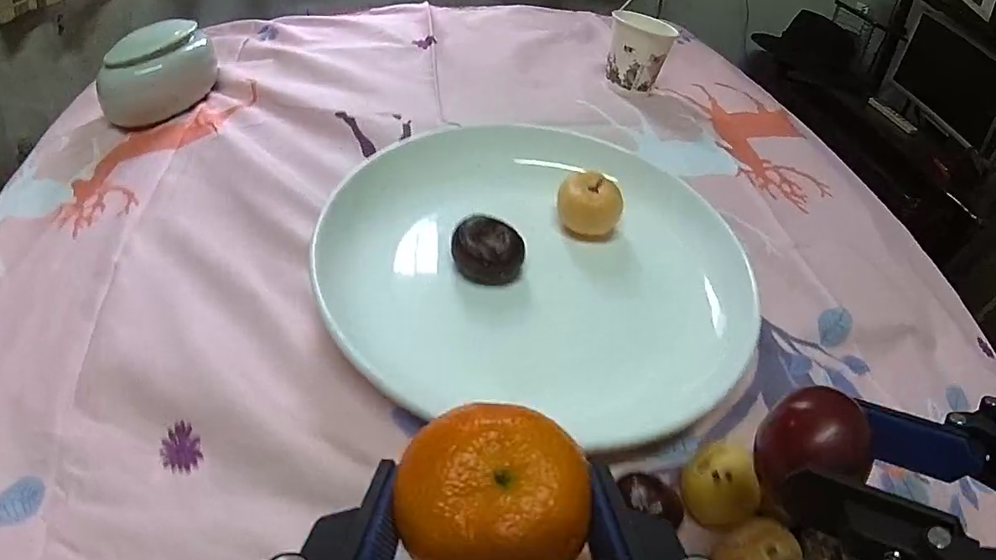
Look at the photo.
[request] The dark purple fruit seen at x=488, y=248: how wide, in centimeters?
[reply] Roughly 4.1 cm.
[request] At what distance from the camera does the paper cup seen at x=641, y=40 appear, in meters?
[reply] The camera is 0.436 m from the paper cup seen at x=641, y=40.
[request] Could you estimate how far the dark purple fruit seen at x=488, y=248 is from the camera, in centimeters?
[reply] 28.0 cm.
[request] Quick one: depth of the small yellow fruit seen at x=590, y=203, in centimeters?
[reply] It's 31.0 cm away.
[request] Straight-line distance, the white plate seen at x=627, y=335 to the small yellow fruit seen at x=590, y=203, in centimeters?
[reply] I get 8.9 cm.
